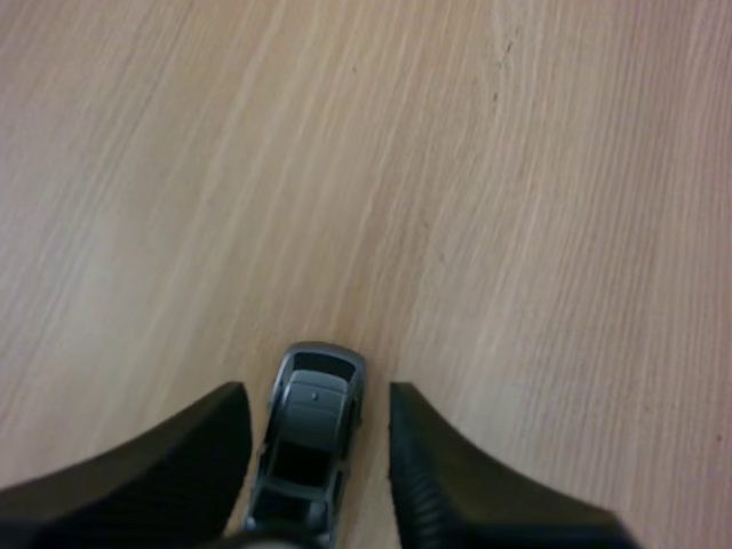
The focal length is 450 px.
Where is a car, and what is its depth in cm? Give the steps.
Pixel: (316, 400)
Opposite edges: (265, 432), (350, 450)
Apparent size = √((350 - 265)² + (450 - 432)²) = 87 px
Physical size ≈ 2.4 cm
Depth = focal length · physical size / apparent size = 450 · 2.4 / 87 = 12.4 cm
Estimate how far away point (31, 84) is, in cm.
14.7
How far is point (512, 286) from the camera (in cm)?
15.5
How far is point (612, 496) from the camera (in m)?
0.147
